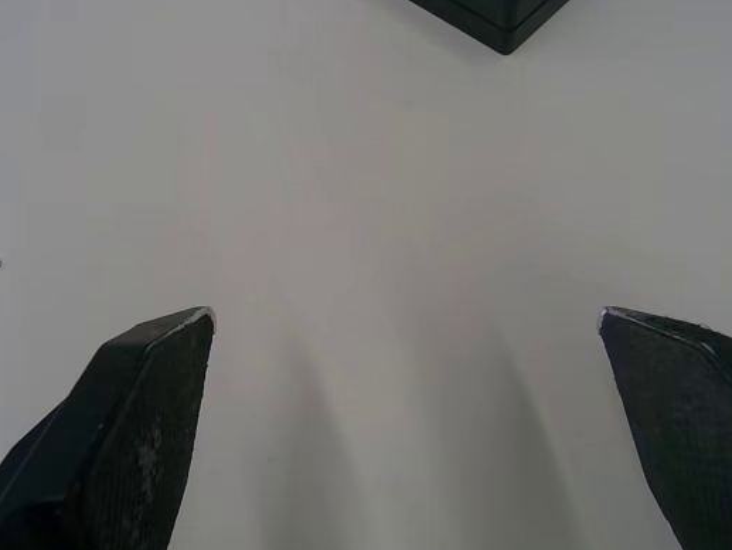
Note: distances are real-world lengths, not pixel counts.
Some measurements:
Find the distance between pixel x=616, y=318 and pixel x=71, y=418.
0.082 m

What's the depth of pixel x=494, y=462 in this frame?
0.123 m

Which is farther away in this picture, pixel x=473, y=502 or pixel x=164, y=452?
pixel x=473, y=502

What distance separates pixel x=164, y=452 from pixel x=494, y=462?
0.075 m

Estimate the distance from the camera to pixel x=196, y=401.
0.092 m

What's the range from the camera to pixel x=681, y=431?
0.077 m

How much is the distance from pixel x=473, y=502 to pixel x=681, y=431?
0.056 m

